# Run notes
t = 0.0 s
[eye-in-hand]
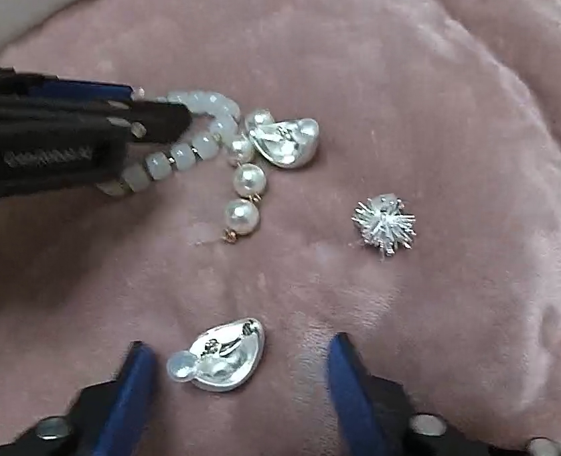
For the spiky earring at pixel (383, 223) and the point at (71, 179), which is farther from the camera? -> the spiky earring at pixel (383, 223)
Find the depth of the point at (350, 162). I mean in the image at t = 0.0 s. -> 14.1 centimetres
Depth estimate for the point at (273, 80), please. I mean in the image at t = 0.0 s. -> 16.6 centimetres
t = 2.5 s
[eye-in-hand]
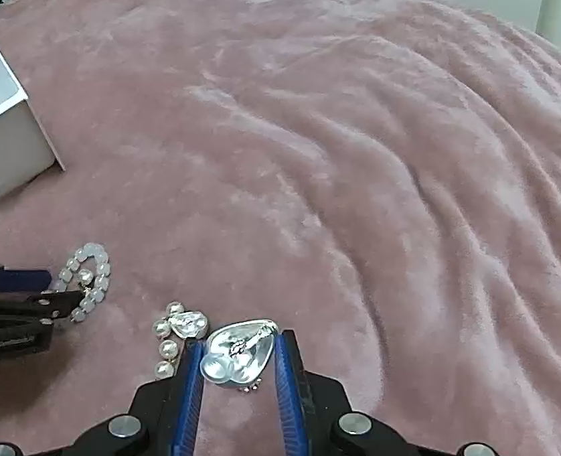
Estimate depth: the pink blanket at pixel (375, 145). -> 33.6 centimetres
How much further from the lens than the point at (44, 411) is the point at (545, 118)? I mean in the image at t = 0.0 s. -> 3.0 centimetres
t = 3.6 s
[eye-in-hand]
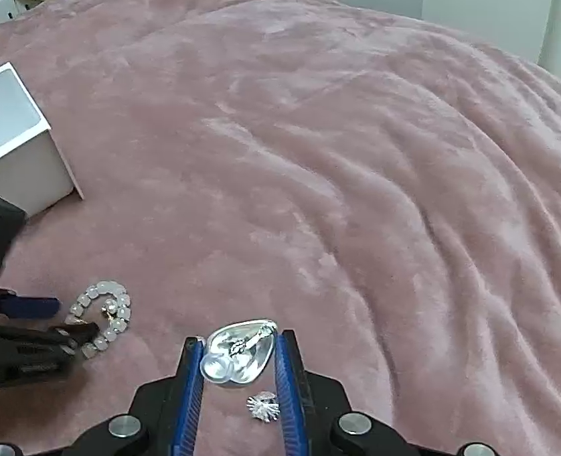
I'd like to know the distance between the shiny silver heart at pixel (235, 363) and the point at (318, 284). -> 17.9 centimetres
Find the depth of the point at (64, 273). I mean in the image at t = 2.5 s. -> 28.2 centimetres
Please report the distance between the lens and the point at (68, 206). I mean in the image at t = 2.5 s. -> 32.9 centimetres
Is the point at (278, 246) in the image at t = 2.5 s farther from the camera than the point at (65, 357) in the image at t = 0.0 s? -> yes
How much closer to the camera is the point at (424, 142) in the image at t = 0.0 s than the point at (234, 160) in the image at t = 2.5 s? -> 20.5 centimetres
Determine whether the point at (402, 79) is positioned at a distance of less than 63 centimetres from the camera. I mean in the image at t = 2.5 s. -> yes
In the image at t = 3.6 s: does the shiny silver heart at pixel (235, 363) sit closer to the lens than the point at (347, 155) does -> yes
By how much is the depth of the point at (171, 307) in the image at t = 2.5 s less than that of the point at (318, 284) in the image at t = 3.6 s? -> 3.8 centimetres
